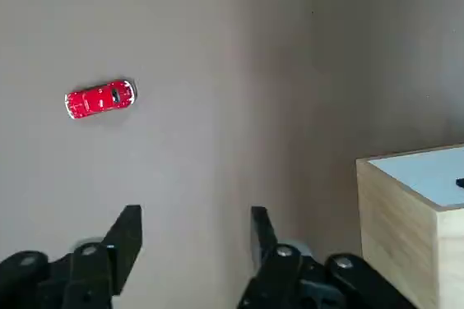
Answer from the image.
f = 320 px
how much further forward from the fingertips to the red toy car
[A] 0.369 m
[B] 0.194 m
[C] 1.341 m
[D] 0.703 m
[A] 0.369 m

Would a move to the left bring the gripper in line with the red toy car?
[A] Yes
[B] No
[A] Yes

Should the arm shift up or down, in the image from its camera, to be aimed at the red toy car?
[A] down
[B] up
[B] up

